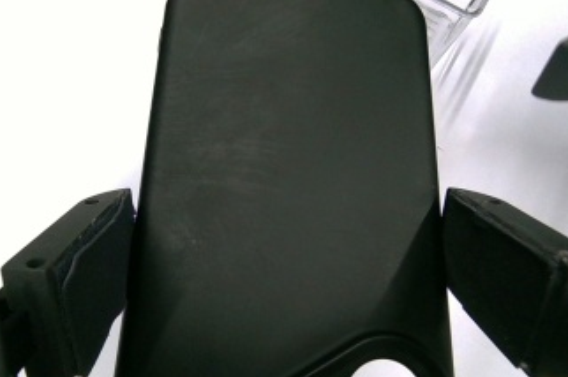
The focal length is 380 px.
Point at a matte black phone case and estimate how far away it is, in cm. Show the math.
Position in the image: (286, 282)
Edges: (138, 209), (438, 209)
Size in pixels = 438 - 138 = 300 px
Real size ≈ 7.1 cm
Distance = focal length * real size / size in pixels = 380 * 7.1 / 300 = 9.0 cm
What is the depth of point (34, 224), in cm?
23.4
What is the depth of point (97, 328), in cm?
7.6
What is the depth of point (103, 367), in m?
0.211
